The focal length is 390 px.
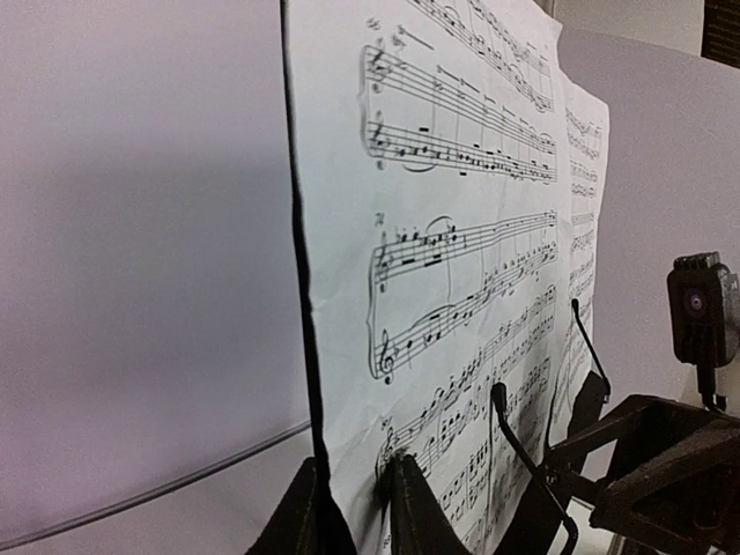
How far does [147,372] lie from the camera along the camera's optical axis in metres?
0.522

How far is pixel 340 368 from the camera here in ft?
0.228

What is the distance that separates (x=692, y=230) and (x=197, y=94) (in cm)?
84.6

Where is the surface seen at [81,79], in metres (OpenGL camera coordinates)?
(-0.312, 0.216, -0.331)

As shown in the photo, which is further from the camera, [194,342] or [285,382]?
[285,382]

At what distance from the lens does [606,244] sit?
0.667 meters

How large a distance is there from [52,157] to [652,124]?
0.932 meters

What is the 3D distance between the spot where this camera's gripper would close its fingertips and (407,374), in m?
0.032

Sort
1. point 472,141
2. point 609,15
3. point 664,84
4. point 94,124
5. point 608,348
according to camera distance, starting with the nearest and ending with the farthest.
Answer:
point 472,141, point 94,124, point 664,84, point 608,348, point 609,15

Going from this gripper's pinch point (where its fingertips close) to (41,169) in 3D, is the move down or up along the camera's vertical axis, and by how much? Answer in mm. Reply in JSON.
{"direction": "up", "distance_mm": 165}

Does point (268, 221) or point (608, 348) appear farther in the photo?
point (608, 348)

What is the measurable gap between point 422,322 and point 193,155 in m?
0.485

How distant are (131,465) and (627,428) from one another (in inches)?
27.52

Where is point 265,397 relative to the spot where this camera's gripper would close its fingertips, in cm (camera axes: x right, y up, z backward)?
(-18.5, -19.8, -64.8)

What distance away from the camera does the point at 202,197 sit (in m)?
0.512

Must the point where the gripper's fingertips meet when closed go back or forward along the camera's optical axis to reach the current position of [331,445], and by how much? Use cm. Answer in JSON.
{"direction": "back", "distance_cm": 2.4}

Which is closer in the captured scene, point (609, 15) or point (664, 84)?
point (664, 84)

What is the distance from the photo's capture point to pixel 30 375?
37.8cm

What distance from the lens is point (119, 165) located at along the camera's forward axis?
40.2 centimetres

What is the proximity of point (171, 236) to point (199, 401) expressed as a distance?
11.84 inches

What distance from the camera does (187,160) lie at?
0.477 metres

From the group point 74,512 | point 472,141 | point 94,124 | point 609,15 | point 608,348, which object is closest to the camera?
point 472,141

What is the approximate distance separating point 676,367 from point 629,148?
0.438 metres

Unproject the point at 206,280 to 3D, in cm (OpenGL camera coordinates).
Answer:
(-22.6, -1.4, -55.6)

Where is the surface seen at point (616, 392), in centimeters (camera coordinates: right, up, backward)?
(54.1, -25.5, -67.8)

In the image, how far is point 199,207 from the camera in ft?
1.680

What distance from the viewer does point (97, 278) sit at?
1.391 feet
